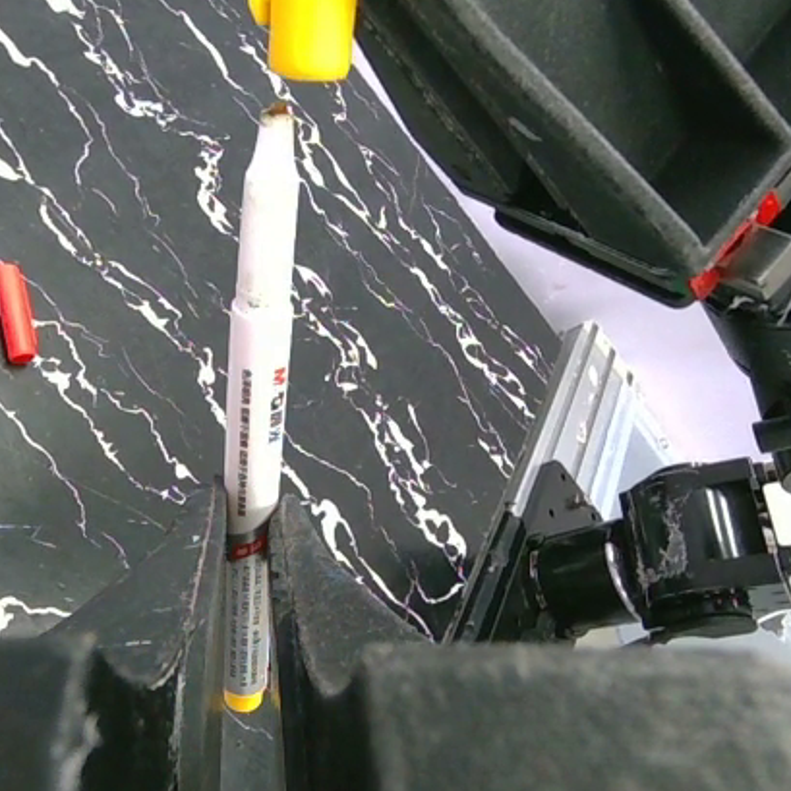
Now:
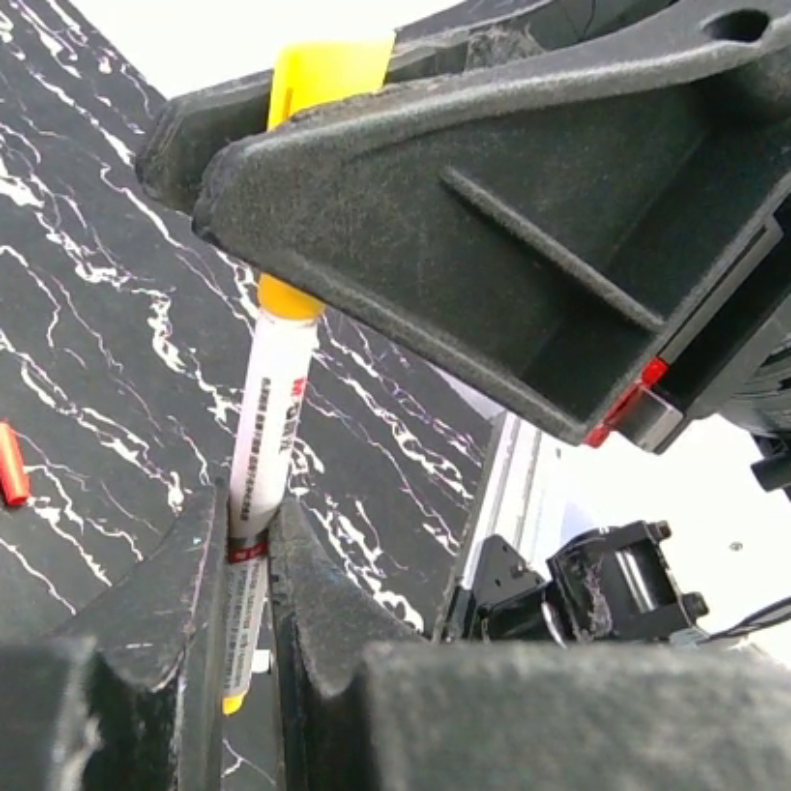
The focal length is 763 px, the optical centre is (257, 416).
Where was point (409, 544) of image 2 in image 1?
[460, 460]
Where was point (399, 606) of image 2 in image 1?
[442, 526]
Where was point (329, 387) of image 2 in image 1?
[392, 274]
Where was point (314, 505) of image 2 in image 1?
[362, 405]
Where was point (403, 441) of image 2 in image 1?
[466, 345]
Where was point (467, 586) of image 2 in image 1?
[517, 514]
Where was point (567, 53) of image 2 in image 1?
out of view
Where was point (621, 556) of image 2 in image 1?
[712, 493]
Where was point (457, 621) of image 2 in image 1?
[502, 550]
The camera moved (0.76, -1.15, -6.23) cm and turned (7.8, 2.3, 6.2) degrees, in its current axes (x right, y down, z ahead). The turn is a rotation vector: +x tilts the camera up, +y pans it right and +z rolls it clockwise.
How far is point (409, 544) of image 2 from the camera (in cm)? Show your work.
Same point in image 1: (460, 460)
Lens distortion: small
Corrected for the turn = (460, 460) rotated by (-7.8, -2.3, -6.2) degrees = (440, 544)
Parallax in x = 440 - 409 = 31 px
Pixels from centre = 440 - 257 = 183 px
Depth = (focal length * move right - pixels from centre * move ahead) / parallax = (763 * 0.76 - 183 * (-6.23)) / 31 = (579.88 - (-1140.09)) / 31 = 1719.97 / 31 = 55.5 cm
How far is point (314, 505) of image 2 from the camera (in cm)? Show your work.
Same point in image 1: (362, 405)
Lens distortion: small
Corrected for the turn = (362, 405) rotated by (-7.8, -2.3, -6.2) degrees = (335, 499)
Parallax in x = 335 - 314 = 21 px
Pixels from centre = 335 - 257 = 78 px
Depth = (focal length * move right - pixels from centre * move ahead) / parallax = (763 * 0.76 - 78 * (-6.23)) / 21 = (579.88 - (-485.94)) / 21 = 1065.82 / 21 = 50.8 cm
